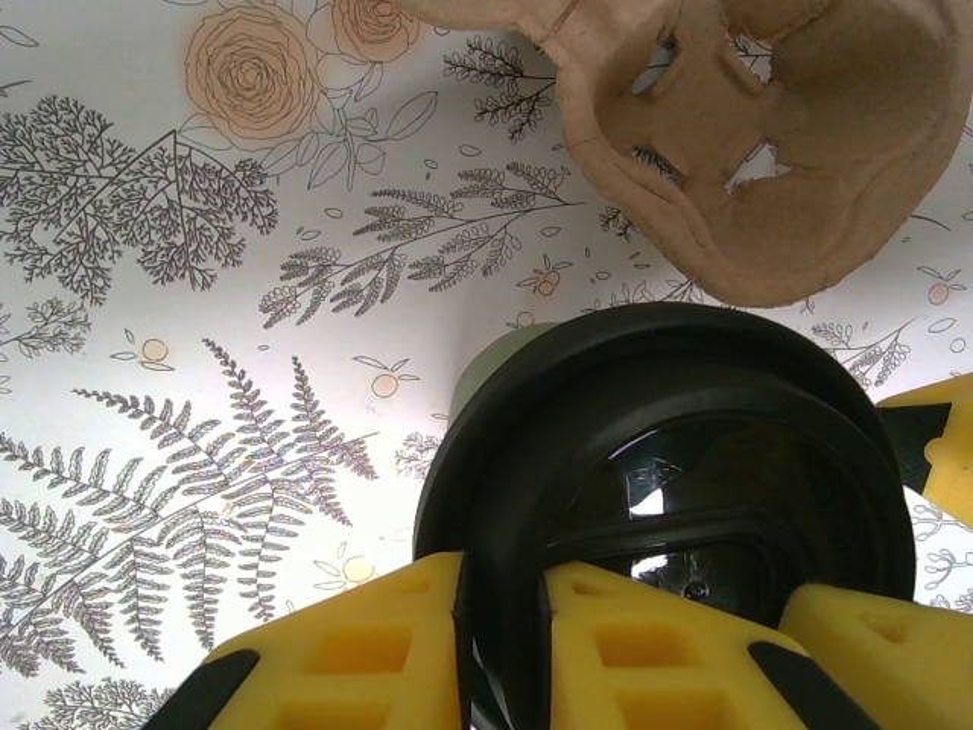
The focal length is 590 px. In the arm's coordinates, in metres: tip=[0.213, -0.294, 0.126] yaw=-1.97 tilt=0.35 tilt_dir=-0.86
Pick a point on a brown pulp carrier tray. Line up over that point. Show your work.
Brown pulp carrier tray: pixel (859, 110)
Going straight down, the gripper lands at: (503, 582)
Error right in the picture ≈ 0.128 m
Error up in the picture ≈ 0.098 m
Picture right, in the arm's axes = (cos(yaw), sin(yaw)) = (cos(-1.97), sin(-1.97)) = (-0.389, -0.921)
Picture up, in the arm's axes = (-sin(yaw), cos(yaw)) = (0.921, -0.389)
Move = error right * picture right + error up * picture up = 0.128 * (-0.389, -0.921) + 0.098 * (0.921, -0.389) = (0.040, -0.156) m
New position = tip + move = (0.213, -0.294) + (0.040, -0.156) = (0.253, -0.450) m
Distance to move = sqrt(0.040^2 + (-0.156)^2) = 0.161 m
Lined up to begin with (within 0.02 m)? 0.161 >= 0.02, so no
